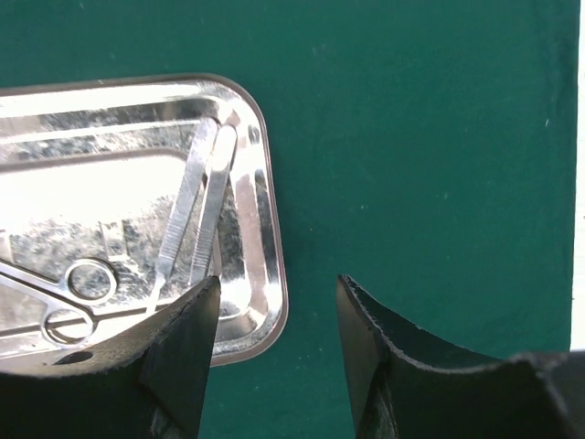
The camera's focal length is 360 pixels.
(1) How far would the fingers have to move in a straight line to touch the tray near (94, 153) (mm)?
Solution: Approximately 131 mm.
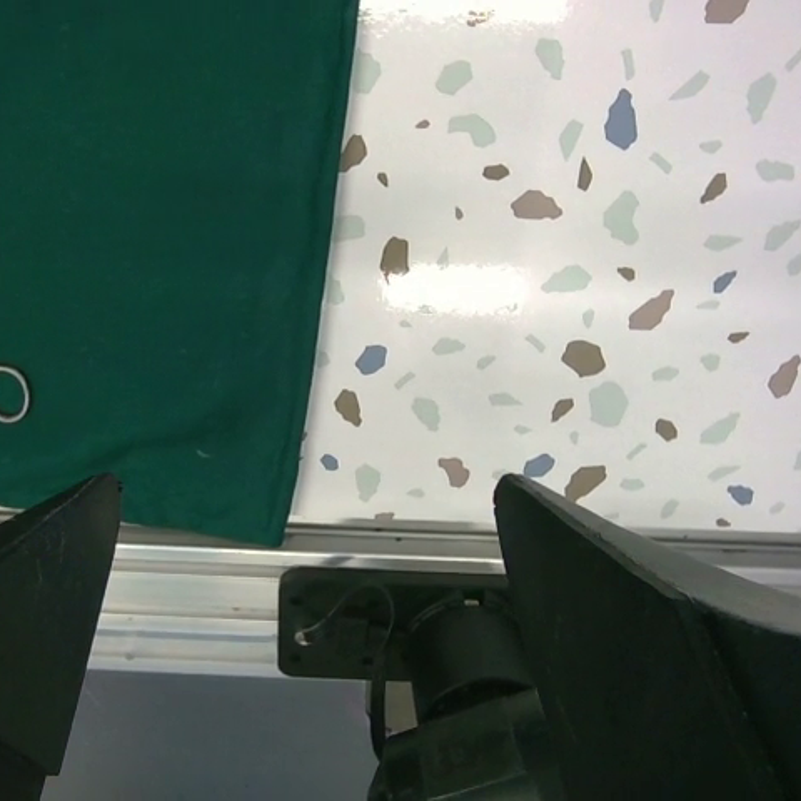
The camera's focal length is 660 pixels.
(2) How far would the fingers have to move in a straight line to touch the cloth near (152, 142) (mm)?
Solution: Approximately 179 mm.
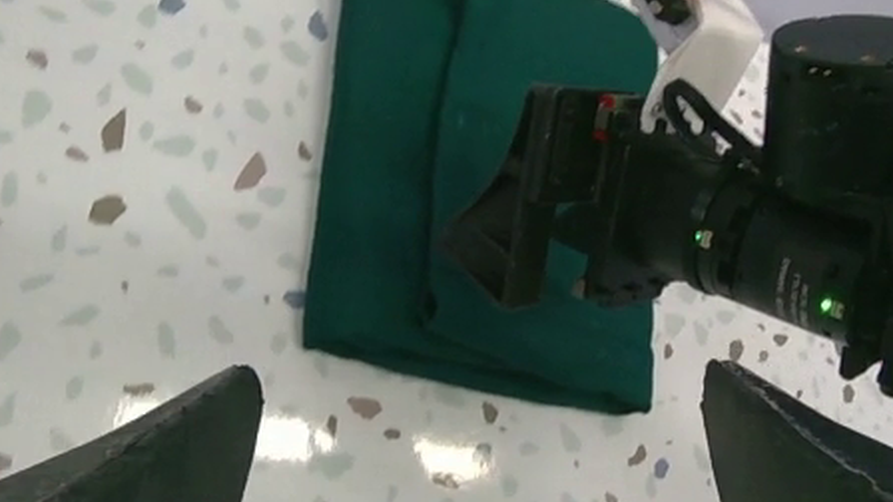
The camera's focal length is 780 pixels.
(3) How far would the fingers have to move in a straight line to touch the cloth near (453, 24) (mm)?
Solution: Approximately 425 mm.
